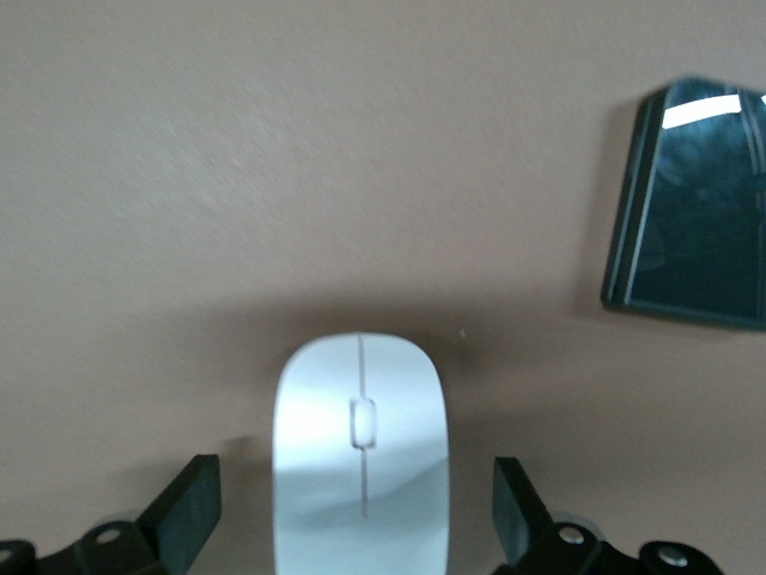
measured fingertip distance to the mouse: 1.8 cm
